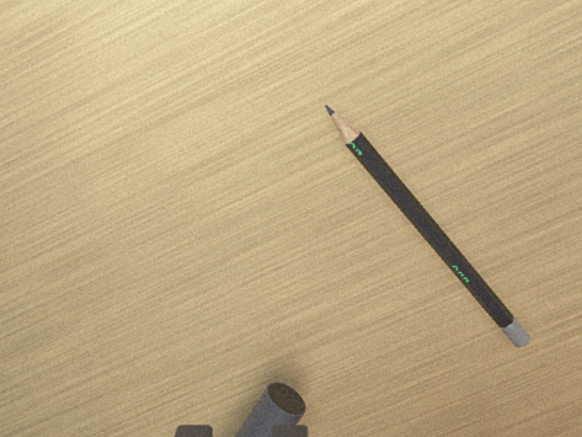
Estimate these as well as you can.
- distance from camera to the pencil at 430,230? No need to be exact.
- Close to 213 millimetres.
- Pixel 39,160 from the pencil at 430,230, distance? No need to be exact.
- I get 142 millimetres.
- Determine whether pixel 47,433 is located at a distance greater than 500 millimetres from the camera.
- No.
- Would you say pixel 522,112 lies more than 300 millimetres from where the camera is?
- No.
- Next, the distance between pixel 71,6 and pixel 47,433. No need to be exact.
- About 172 millimetres.
